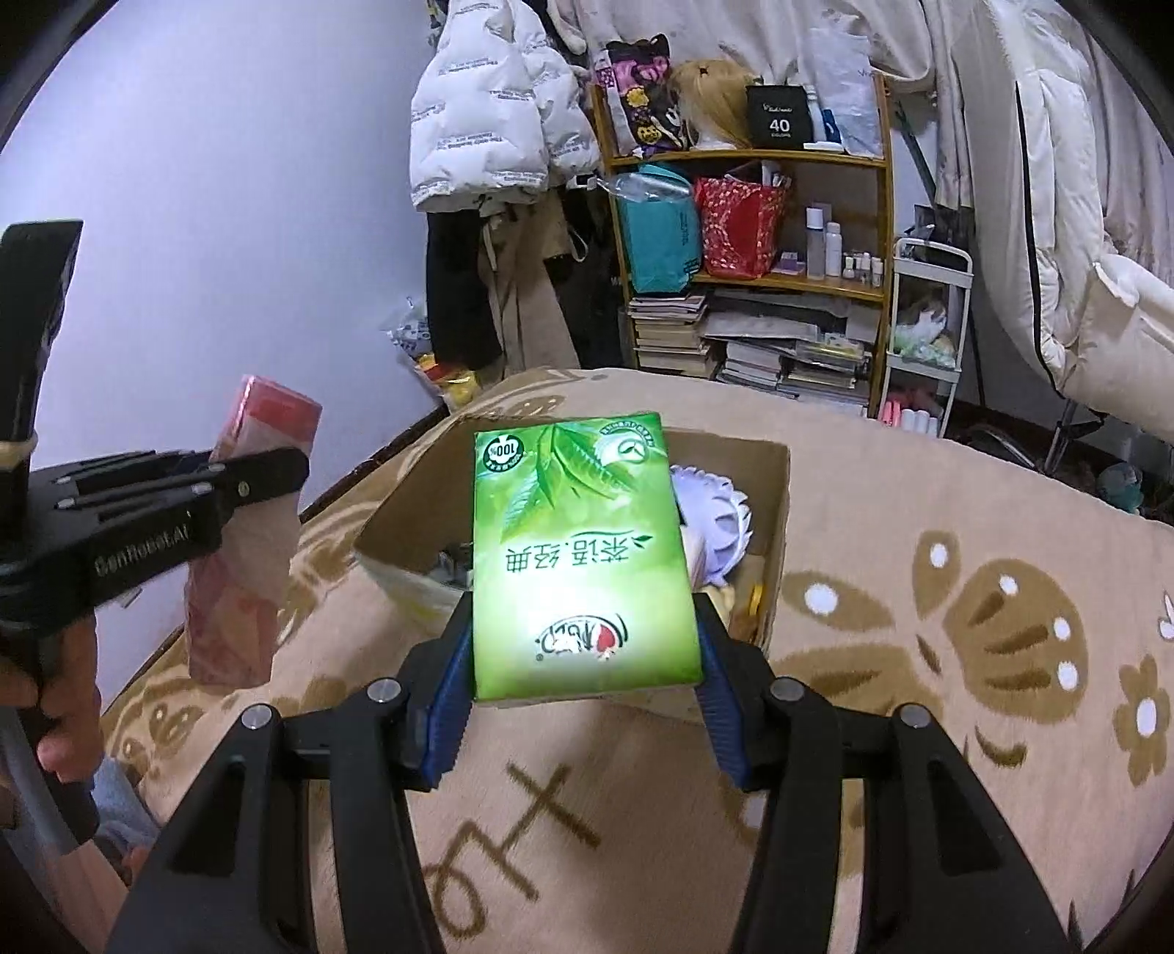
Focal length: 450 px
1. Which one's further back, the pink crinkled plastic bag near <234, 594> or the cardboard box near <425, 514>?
It would be the cardboard box.
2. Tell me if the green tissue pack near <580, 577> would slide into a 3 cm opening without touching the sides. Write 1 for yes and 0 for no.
0
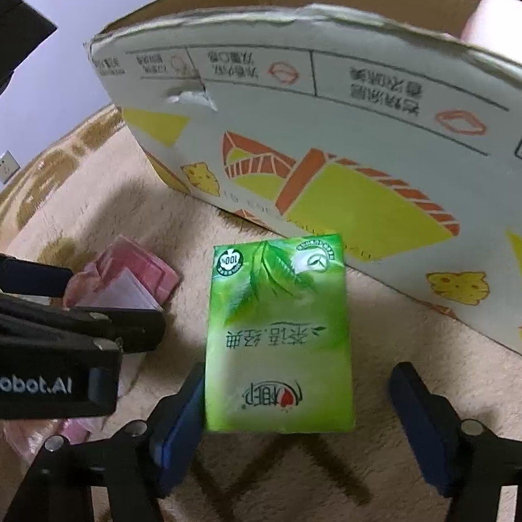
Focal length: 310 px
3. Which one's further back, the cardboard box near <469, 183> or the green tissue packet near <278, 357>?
It would be the green tissue packet.
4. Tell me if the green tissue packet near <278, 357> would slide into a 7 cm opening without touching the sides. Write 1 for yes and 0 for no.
1
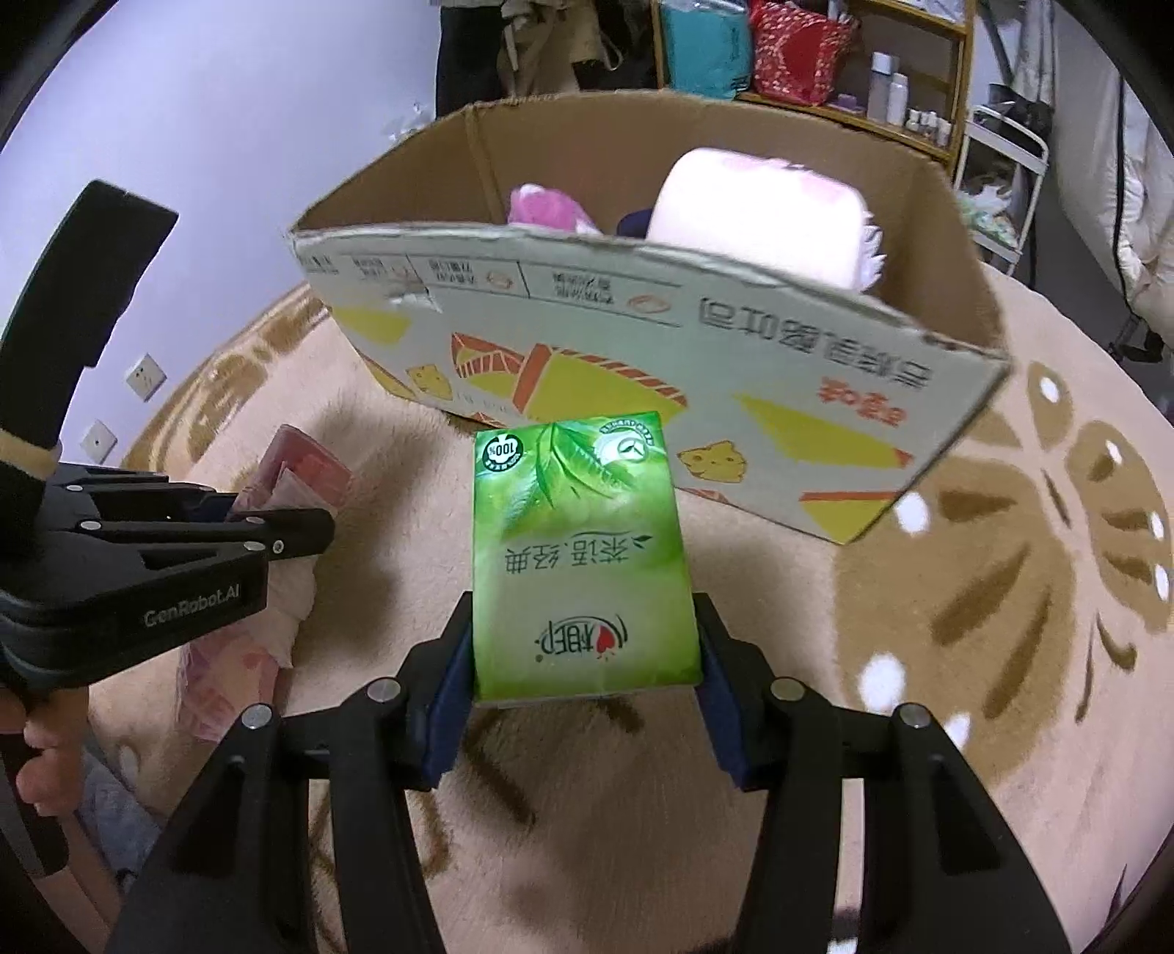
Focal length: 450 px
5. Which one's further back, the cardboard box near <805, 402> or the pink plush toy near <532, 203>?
It would be the pink plush toy.
